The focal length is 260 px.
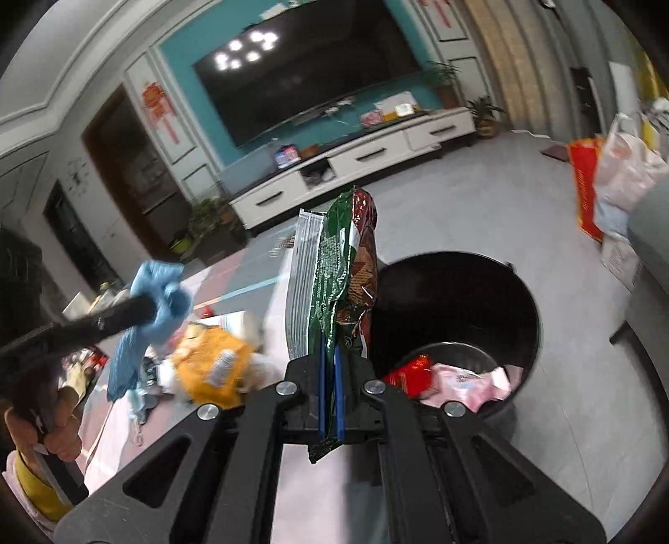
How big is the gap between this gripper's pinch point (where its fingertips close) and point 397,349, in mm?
280

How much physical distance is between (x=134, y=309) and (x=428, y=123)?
6.725ft

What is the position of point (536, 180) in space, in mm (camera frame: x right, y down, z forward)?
(1132, -504, 1016)

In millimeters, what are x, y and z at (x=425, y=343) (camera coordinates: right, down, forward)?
(153, 115, 386)

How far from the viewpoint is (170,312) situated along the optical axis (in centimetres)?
13.5

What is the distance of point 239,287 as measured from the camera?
0.494 m

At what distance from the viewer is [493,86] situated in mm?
1549

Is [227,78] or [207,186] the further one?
[207,186]

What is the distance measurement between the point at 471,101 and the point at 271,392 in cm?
251.1

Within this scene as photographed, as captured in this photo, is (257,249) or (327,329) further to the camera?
(257,249)

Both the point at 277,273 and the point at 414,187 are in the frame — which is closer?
the point at 277,273

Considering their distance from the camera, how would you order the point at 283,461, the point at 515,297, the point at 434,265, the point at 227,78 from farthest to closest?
the point at 227,78
the point at 434,265
the point at 515,297
the point at 283,461

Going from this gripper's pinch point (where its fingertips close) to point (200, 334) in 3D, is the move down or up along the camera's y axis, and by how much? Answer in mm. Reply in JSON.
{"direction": "down", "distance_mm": 34}

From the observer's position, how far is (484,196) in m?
1.125

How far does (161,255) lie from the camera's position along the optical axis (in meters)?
2.715

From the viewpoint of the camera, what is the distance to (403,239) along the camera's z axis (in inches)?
45.41

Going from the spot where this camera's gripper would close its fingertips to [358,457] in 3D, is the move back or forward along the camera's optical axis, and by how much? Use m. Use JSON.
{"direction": "forward", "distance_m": 0.042}

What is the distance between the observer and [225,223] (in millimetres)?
2070

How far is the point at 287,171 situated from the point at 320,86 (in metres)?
0.769

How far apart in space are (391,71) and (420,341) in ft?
6.959

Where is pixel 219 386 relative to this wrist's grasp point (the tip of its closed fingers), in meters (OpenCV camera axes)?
(-0.106, 0.071, 0.081)

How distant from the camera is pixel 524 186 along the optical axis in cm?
102.8

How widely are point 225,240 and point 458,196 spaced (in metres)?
1.644

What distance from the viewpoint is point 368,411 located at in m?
0.073

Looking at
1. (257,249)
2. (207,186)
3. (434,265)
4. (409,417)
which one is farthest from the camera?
(207,186)

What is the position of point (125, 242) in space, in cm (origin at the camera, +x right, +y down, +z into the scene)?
(-249.1, -36.3, 237.8)

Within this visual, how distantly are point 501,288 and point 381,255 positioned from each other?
2.924ft
